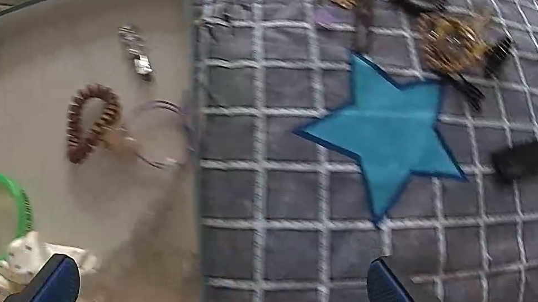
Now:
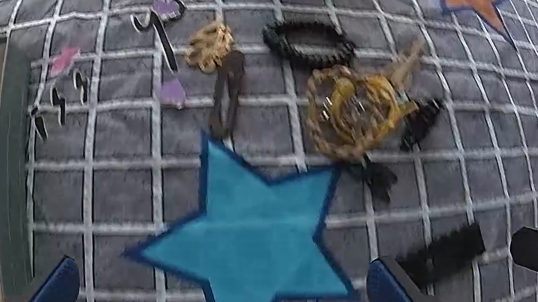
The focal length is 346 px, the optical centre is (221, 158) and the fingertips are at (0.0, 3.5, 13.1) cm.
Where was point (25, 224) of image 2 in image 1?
[197, 108]
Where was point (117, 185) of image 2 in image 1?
[284, 79]
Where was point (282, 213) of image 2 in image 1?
[410, 109]
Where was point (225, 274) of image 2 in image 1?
[372, 151]
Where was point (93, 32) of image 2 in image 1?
out of view
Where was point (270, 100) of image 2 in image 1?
[392, 32]
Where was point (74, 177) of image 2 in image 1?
[246, 72]
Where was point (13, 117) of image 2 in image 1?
[192, 22]
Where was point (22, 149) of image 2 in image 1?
[196, 50]
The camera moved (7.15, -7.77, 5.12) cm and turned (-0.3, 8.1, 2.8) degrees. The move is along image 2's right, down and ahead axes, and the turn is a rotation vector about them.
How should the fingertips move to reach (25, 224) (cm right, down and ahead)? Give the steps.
Match in image 1: (197, 108)
Lens distortion: too large to triangulate
Depth by eye: about 19.0 cm
Right of the camera: about -12.3 cm
Down from the camera: about 4.2 cm
Offset = (right, down, depth) - fingertips = (-12.3, 4.2, 19.0) - (0.0, 3.5, 13.1) = (-12.3, 0.7, 5.9) cm
Between the fingers? no
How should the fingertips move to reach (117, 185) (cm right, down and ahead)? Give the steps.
Match in image 1: (284, 79)
Lens distortion: small
With the camera's turn undone = (284, 79) rotated by (0.3, -8.1, -2.8) degrees = (231, 77)
Disparity in x = 231 - 117 = 114 px
Pixels from centre = 231 - 221 = 10 px
Depth = (focal length * move right - pixels from centre * move ahead) / disparity = (346 * 7.15 - 10 * 5.12) / 114 = (2473.9 - 51.2) / 114 = 2422.7 / 114 = 21.3 cm
Right of the camera: about -6.6 cm
Down from the camera: about 1.7 cm
Offset = (right, down, depth) - fingertips = (-6.6, 1.7, 21.3) - (0.0, 3.5, 13.1) = (-6.6, -1.8, 8.2) cm
Between the fingers? no
